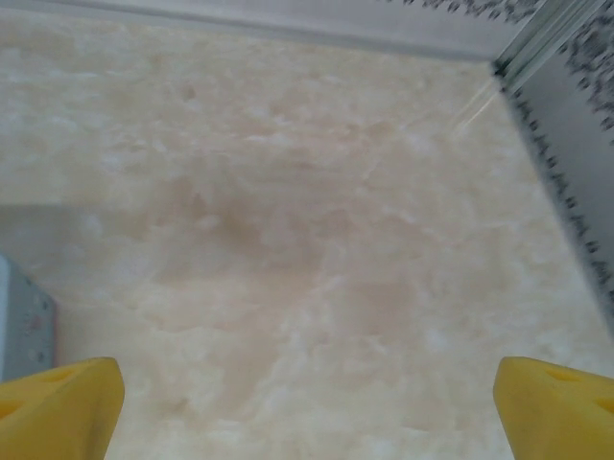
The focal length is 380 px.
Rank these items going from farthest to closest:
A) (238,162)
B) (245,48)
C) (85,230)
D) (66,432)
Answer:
(245,48) > (238,162) > (85,230) > (66,432)

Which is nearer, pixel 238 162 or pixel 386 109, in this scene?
pixel 238 162

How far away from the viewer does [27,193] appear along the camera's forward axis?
26.6cm

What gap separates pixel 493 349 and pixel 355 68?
1.026 ft

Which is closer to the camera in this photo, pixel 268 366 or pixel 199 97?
pixel 268 366

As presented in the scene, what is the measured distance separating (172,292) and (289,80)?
0.240 meters

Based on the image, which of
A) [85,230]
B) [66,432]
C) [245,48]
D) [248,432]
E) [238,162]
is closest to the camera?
[66,432]

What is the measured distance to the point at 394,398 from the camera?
0.273 m

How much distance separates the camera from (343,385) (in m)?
0.268

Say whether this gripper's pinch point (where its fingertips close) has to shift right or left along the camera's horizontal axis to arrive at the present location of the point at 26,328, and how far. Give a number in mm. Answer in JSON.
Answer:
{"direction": "left", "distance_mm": 142}

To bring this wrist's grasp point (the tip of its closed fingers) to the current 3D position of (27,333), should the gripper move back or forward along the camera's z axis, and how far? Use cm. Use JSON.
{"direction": "forward", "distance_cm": 9.5}

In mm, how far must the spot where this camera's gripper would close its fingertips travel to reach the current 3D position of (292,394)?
179

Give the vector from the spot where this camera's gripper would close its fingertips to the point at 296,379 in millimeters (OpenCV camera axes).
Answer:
(-8, 66, 168)

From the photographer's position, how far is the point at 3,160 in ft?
0.890

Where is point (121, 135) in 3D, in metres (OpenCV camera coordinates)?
(-0.151, -0.080, 0.304)

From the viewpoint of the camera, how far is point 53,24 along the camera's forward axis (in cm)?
33.3

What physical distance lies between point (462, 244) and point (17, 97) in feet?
1.296

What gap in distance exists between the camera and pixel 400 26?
45.2 cm

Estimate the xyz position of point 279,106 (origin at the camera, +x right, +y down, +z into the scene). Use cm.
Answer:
(-2.6, -12.2, 36.1)

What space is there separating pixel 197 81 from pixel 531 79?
1.451 ft

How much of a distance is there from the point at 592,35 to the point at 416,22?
20.1 centimetres

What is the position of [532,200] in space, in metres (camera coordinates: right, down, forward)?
(0.240, -0.036, 0.399)

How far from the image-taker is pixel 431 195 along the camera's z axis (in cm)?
36.4

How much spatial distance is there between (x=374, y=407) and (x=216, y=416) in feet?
0.360

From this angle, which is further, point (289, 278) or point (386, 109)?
point (386, 109)

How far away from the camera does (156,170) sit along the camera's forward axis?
0.300 meters

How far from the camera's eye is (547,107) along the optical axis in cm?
48.7
